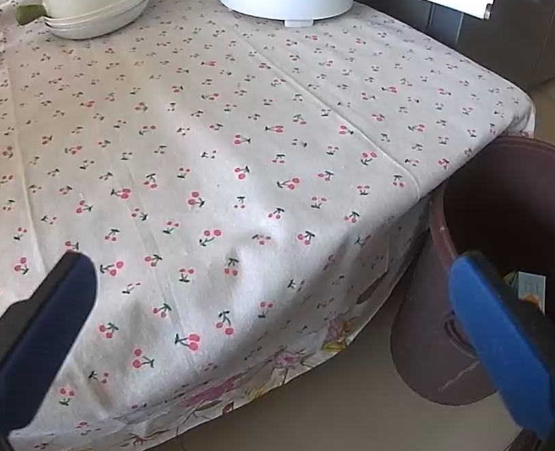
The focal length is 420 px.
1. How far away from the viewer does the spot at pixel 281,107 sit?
About 413 millimetres
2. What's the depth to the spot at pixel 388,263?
About 440 millimetres
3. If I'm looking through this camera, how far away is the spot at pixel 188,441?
About 491 millimetres
